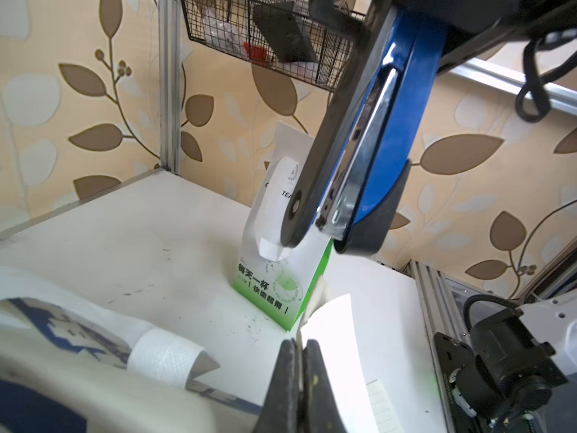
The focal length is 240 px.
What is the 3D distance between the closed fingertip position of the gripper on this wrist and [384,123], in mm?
112

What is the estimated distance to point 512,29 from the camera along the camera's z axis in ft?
0.365

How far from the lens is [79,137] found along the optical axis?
1.558 ft

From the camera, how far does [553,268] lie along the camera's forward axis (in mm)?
528

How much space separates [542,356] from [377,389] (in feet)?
0.651

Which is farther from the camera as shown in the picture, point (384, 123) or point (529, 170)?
point (529, 170)

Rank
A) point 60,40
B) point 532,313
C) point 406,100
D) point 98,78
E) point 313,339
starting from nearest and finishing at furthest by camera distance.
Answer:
point 313,339 < point 406,100 < point 532,313 < point 60,40 < point 98,78

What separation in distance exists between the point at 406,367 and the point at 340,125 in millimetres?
407

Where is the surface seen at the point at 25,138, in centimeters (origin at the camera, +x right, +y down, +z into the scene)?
(-41.2, -11.5, 40.1)

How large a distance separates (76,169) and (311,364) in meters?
0.599

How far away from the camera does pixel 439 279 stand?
23.28 inches

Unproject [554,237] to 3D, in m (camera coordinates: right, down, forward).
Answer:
(0.595, 0.043, 0.508)

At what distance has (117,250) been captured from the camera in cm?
42.1

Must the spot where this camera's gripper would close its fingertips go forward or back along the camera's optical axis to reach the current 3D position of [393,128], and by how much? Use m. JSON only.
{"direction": "forward", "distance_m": 0.031}

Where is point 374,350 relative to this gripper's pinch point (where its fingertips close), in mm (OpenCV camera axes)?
(136, 155, 293)

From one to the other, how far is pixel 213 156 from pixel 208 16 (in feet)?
1.097

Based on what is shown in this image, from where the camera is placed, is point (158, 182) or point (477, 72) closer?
point (477, 72)

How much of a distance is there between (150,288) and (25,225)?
0.835 ft

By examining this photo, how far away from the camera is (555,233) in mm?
504

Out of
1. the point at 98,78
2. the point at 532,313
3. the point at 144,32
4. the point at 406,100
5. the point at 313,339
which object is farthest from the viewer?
the point at 144,32

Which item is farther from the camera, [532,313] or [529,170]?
[529,170]

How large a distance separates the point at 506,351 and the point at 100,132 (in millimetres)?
757

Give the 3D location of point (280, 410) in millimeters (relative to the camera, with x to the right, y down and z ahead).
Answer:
(-2, 47, 63)

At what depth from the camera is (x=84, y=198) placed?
0.521 meters

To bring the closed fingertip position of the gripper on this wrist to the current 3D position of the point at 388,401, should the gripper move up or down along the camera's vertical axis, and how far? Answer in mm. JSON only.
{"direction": "down", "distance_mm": 191}

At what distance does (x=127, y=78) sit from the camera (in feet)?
1.717

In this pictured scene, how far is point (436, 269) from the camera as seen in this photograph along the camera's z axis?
2.042 ft
